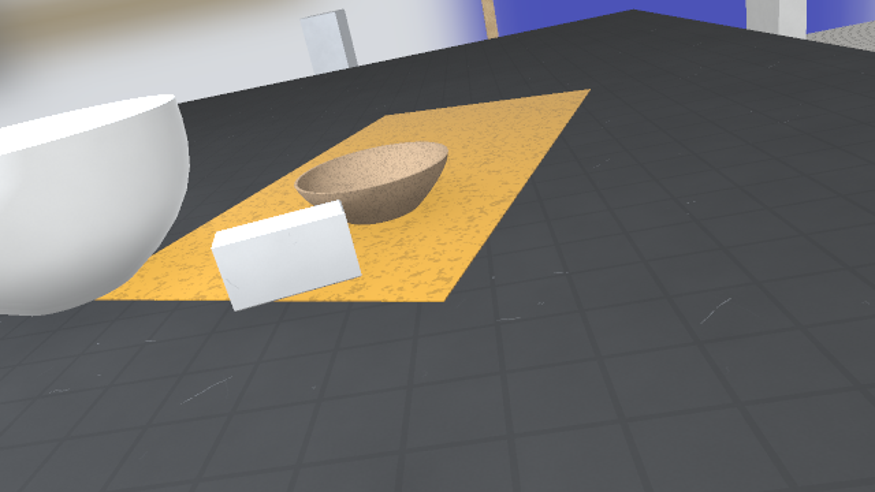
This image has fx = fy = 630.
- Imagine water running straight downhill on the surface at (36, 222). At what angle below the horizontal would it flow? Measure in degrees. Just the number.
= 76
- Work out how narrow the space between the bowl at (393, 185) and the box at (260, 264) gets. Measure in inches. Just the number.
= 1.0
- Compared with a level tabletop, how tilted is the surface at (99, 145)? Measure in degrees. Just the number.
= 89
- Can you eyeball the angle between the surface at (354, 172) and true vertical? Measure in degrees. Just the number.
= 38
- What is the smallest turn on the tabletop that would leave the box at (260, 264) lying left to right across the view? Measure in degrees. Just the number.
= 13
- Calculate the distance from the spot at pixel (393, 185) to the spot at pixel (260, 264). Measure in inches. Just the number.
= 3.2
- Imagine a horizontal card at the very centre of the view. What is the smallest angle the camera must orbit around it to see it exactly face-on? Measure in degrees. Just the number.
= 68
